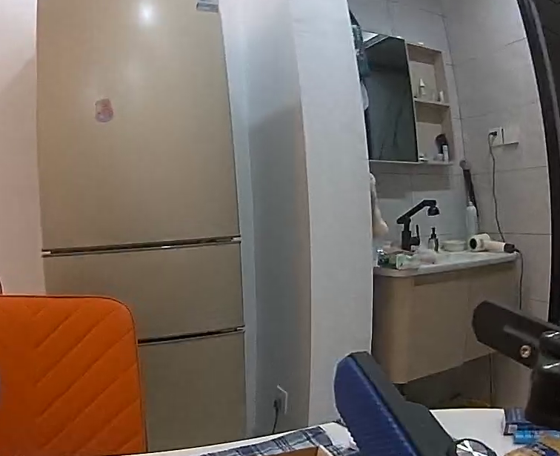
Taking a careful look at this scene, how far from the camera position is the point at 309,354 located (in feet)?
4.717

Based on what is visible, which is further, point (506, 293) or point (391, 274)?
point (506, 293)

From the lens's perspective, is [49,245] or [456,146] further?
[456,146]

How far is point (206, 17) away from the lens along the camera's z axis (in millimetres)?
1192

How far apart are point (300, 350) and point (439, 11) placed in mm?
2011

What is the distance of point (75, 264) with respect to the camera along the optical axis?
1.043m

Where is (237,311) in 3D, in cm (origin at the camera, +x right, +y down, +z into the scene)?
(-11.3, 22.6, 122.8)

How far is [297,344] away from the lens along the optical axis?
1.507 m

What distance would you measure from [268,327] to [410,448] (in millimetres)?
1685

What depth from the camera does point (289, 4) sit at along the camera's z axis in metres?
1.396

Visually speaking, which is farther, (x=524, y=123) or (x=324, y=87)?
(x=524, y=123)

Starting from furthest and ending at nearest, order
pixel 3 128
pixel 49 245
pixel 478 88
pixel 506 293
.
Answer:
1. pixel 478 88
2. pixel 506 293
3. pixel 3 128
4. pixel 49 245

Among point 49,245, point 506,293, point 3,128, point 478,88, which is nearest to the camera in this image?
point 49,245

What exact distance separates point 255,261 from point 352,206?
1.702 feet

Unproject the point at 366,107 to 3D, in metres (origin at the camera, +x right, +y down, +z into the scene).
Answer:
(0.404, -0.528, 1.980)

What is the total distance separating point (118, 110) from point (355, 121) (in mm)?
778

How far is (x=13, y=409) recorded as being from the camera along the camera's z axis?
2.027ft

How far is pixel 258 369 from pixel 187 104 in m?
1.133

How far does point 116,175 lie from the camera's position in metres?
1.088

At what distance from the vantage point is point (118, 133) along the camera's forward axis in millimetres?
1090

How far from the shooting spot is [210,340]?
3.917 ft

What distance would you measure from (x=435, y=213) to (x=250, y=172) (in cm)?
82.5

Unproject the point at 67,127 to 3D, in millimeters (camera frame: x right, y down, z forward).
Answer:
(-525, -257, 1034)
